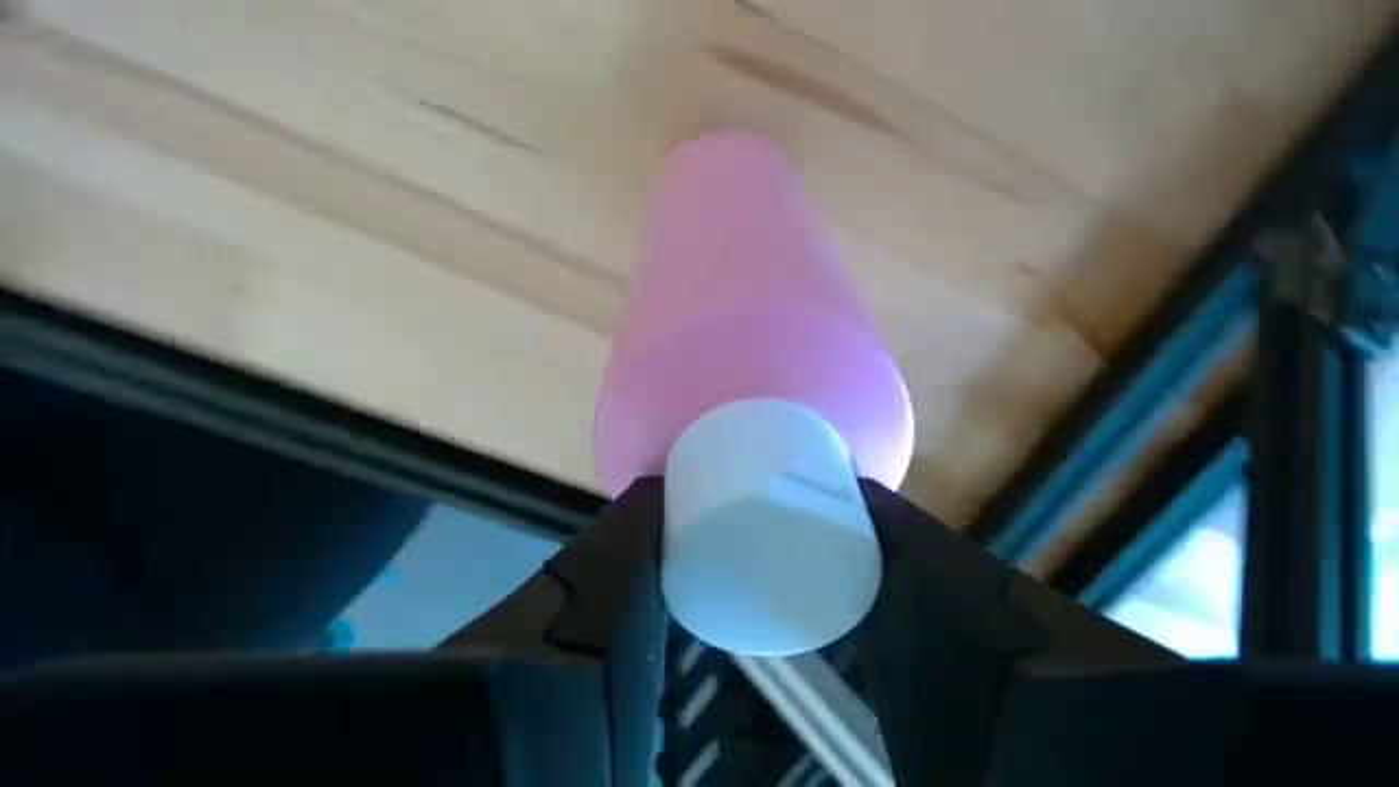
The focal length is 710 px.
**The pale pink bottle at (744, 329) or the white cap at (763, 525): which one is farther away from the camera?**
The pale pink bottle

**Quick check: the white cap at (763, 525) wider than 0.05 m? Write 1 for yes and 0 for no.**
0

